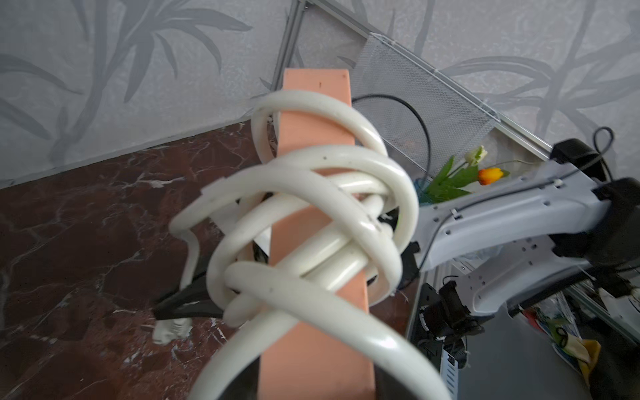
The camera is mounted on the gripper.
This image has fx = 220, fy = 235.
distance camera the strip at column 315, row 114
~0.082 m
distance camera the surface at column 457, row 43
~0.547 m
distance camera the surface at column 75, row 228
~0.370 m
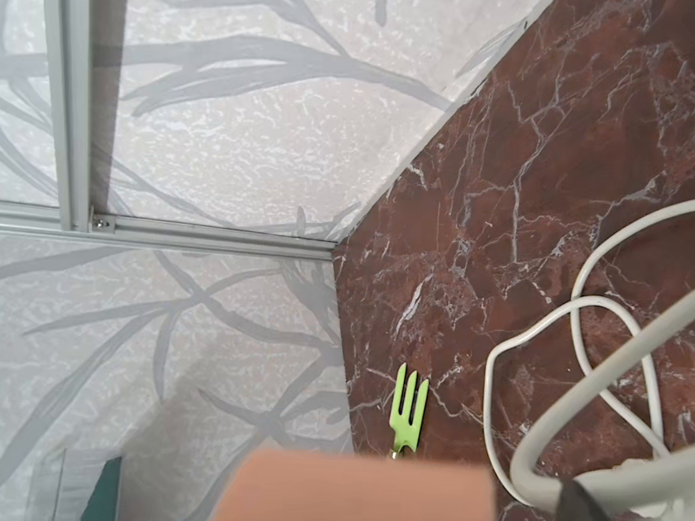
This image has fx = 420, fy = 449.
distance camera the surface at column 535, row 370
~0.377 m
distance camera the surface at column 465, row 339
~0.471 m
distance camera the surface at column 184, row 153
~0.608 m
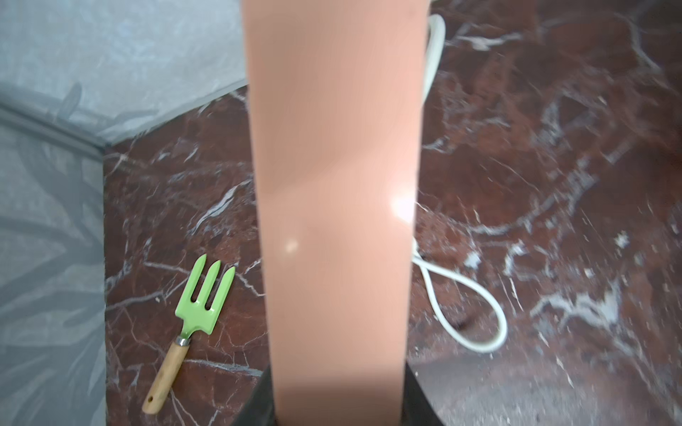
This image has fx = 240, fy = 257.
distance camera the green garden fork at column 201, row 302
~0.342 m
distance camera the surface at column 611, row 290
~0.259 m
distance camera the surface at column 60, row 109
~0.392 m
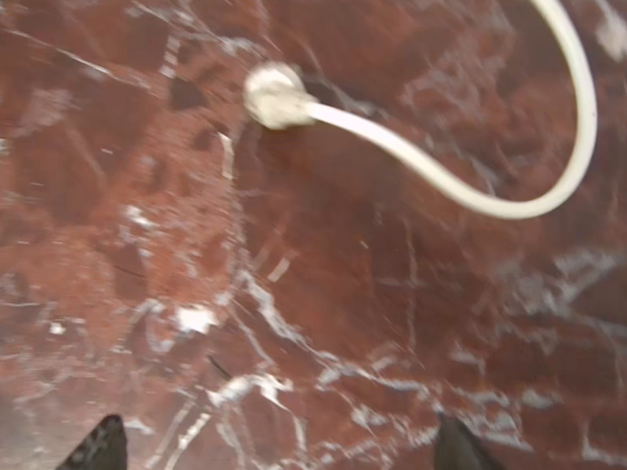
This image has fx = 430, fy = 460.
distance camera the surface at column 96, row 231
~0.247 m
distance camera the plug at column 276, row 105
~0.250 m
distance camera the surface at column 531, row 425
~0.226 m
